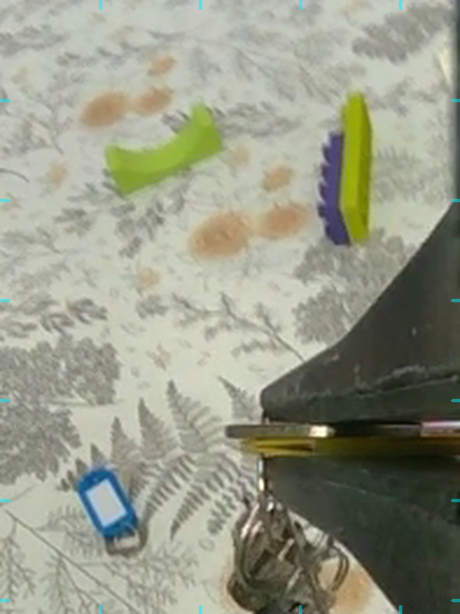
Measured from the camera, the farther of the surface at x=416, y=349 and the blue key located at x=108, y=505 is the blue key located at x=108, y=505.
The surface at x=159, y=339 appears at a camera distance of 60.6 cm.
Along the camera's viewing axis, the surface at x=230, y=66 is 75.4 cm out.
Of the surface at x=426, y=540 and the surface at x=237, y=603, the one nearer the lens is the surface at x=426, y=540.
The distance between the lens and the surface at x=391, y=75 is 69.0 cm.
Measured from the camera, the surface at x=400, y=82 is 68.3 cm away.
